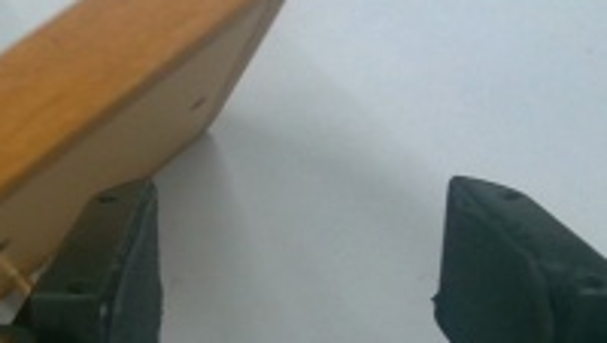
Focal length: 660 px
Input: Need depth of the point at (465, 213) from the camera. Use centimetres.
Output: 9.5 cm
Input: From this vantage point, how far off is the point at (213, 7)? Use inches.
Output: 5.3 in
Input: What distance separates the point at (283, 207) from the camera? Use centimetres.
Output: 23.2 cm
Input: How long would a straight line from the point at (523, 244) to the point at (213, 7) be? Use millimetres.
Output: 80 mm
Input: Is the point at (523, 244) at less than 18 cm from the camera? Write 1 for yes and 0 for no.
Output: 1
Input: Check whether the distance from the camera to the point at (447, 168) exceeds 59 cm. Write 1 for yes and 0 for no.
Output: 0
